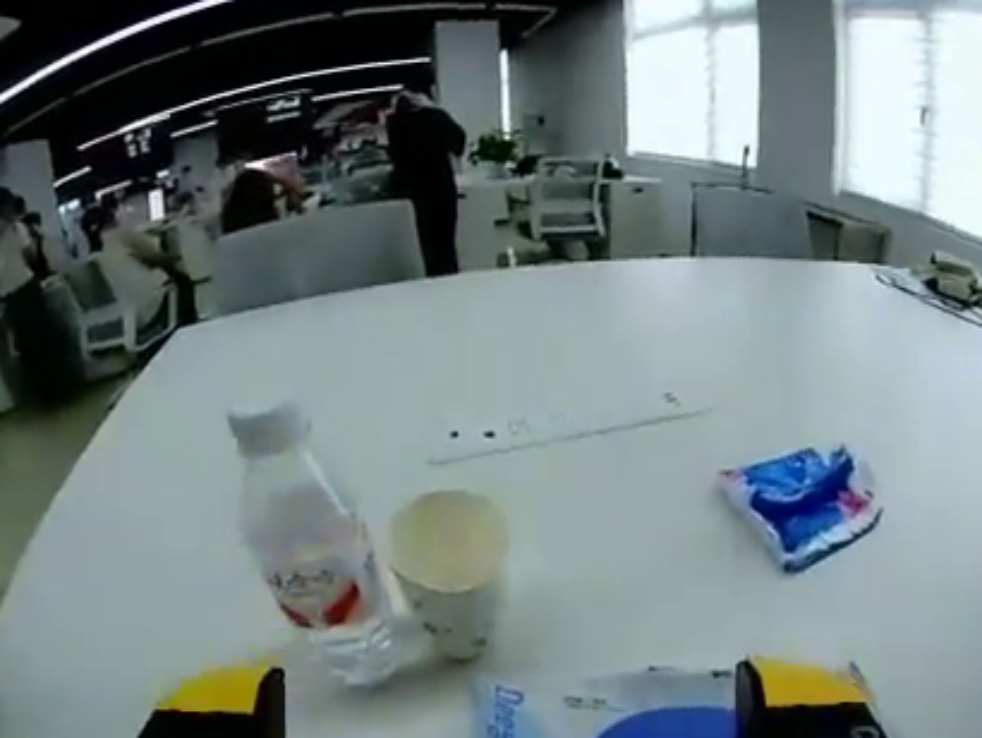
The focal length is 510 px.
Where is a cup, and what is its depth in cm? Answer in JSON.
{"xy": [444, 535], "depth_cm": 25.8}
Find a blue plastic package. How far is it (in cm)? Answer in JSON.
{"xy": [808, 499], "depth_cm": 34.6}
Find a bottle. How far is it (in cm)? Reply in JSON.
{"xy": [300, 525], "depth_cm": 19.2}
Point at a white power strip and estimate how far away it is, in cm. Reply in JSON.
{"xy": [465, 439], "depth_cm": 46.6}
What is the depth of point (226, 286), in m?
0.903
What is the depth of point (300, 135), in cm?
257.3
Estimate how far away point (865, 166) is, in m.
1.859
